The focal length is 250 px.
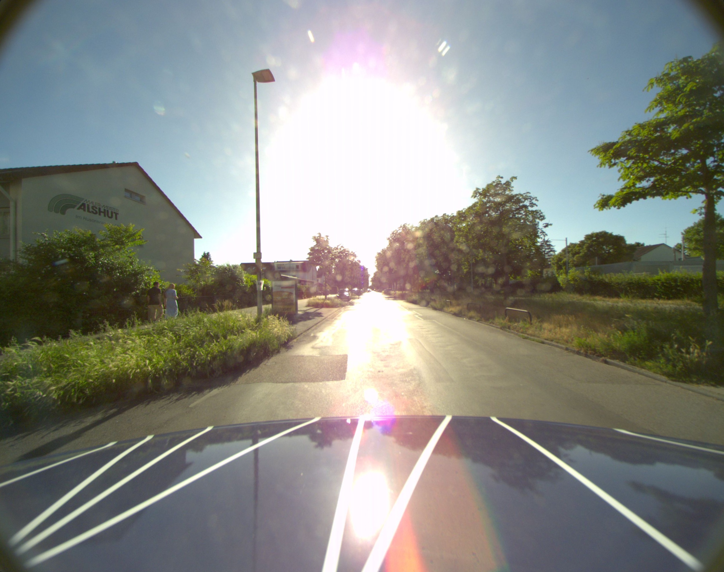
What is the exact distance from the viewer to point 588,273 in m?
19.8

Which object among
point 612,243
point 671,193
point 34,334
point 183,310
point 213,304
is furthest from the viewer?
point 612,243

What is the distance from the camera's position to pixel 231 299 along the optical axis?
57.1 feet

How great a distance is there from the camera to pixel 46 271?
7812 millimetres

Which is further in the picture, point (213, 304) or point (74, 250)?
point (213, 304)

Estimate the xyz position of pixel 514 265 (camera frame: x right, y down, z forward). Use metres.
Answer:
(20.21, -3.09, 34.00)

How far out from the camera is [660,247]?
196 ft

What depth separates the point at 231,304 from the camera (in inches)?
685

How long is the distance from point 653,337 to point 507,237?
30.7 ft

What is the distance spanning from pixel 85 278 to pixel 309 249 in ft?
50.3

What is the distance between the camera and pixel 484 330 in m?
9.83

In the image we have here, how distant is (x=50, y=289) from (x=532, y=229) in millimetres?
19107

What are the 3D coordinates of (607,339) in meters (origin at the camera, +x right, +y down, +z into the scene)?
(5.72, 1.19, 5.96)

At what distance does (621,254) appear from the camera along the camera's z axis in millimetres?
36677

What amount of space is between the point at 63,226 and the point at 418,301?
2173 centimetres

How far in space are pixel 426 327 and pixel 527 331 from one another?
3.61 meters

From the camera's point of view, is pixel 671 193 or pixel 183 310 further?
pixel 183 310

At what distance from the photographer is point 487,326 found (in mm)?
10323

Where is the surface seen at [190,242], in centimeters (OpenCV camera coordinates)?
(-1366, -363, 2011)

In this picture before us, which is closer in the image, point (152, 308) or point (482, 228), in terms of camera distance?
point (152, 308)

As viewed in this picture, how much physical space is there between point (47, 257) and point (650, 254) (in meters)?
93.2

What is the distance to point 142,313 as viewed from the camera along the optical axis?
411 inches

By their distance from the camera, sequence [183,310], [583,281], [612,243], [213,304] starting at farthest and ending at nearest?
1. [612,243]
2. [583,281]
3. [213,304]
4. [183,310]
